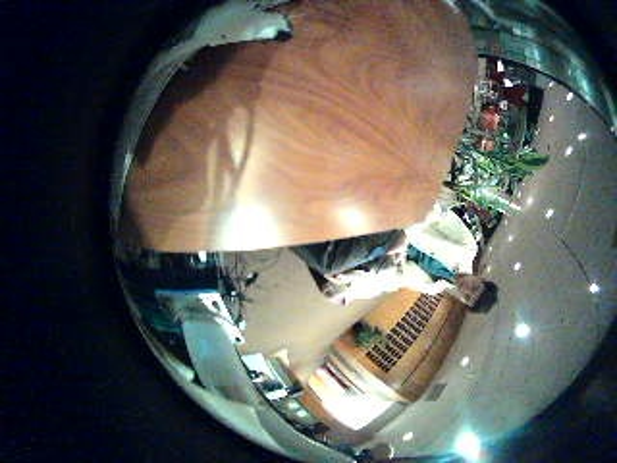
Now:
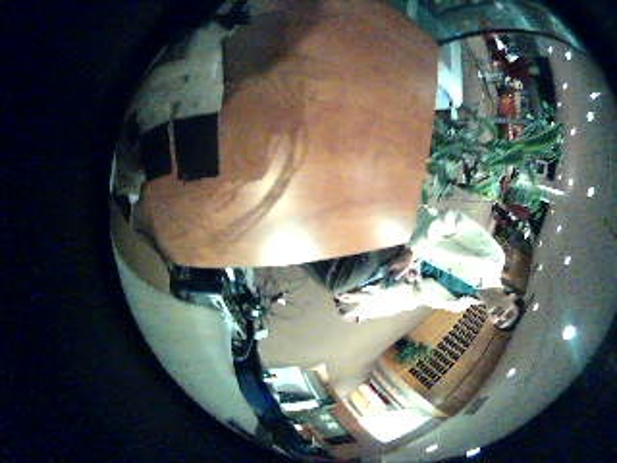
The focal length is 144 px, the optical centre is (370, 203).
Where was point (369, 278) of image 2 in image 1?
[363, 259]
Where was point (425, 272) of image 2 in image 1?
[409, 255]
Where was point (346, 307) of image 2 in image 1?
[333, 289]
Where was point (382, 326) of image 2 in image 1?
[343, 310]
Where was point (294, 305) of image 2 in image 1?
[260, 288]
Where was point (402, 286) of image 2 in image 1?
[388, 268]
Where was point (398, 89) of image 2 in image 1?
[458, 92]
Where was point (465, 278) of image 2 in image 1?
[445, 263]
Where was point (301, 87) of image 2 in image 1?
[424, 54]
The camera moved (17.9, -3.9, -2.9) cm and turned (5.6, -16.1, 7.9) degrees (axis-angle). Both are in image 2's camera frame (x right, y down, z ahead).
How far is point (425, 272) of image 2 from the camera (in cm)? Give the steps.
Same point in image 1: (409, 255)
Lens distortion: too large to triangulate
Depth ≈ 70.6 cm
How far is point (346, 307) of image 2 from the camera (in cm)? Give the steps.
Same point in image 1: (333, 289)
Lens distortion: too large to triangulate
Depth ≈ 60.9 cm
